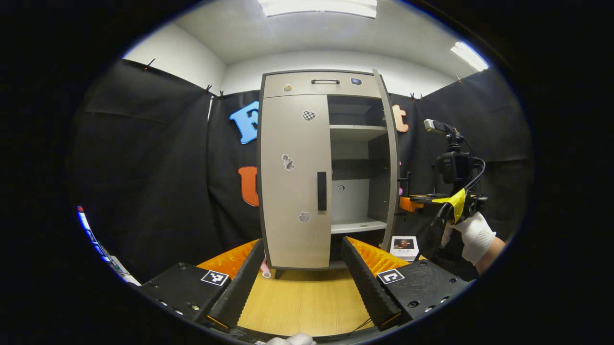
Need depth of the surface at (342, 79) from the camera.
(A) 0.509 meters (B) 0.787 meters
A

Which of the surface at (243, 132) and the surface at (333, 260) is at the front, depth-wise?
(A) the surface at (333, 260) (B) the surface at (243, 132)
A

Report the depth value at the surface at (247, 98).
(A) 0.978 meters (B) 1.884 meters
A

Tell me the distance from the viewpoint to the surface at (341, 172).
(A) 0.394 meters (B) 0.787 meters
B

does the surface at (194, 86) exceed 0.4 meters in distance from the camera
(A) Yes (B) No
A

